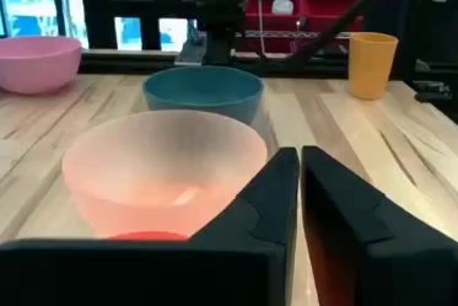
Q1. The teal bowl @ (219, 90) is on the left or the right of the end effector?
A1. Looks like left.

